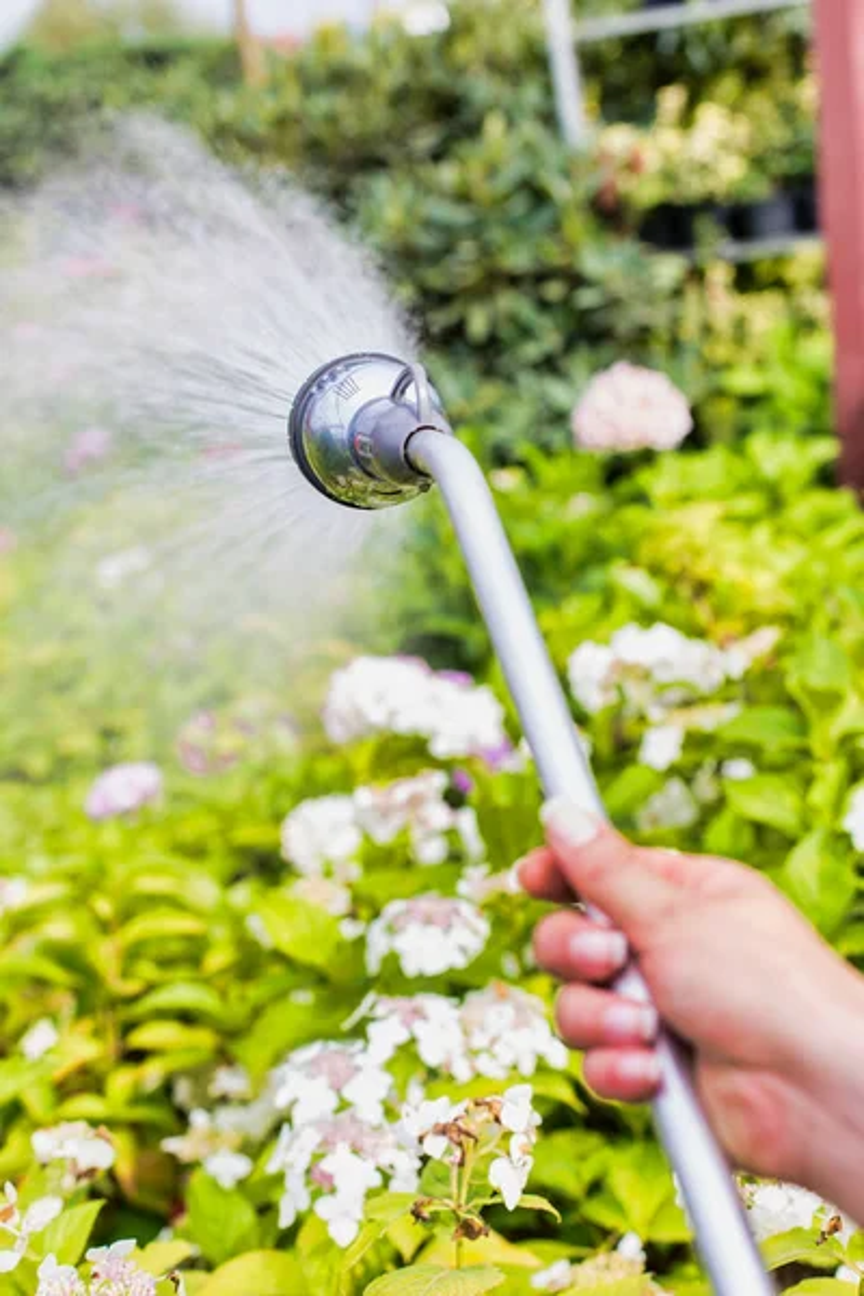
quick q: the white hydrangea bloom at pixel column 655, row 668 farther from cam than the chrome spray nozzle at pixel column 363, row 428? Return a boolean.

true

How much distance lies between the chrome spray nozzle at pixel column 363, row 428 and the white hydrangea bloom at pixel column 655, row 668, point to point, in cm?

Just about 61.2 centimetres.

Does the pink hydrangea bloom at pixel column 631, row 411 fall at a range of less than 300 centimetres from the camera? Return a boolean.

true

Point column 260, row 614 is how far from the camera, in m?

Maybe 2.674 metres.

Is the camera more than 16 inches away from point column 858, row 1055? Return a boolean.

true

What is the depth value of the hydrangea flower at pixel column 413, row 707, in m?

I'd say 1.638 metres.

